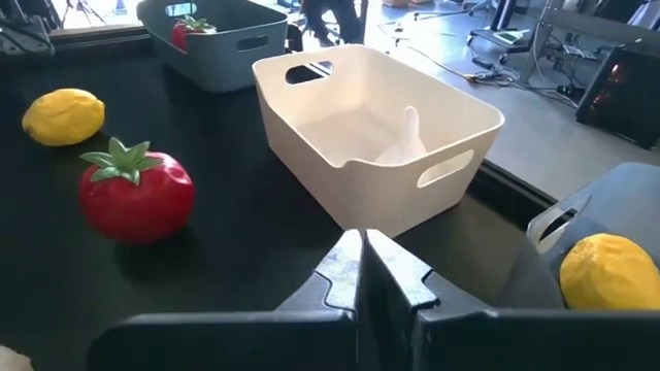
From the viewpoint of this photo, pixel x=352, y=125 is 38 centimetres away.
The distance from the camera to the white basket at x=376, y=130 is 38 centimetres.
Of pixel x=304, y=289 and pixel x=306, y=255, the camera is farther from pixel x=306, y=255.
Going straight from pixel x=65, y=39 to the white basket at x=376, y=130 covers 49 centimetres.
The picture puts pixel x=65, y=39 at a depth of 49 centimetres.
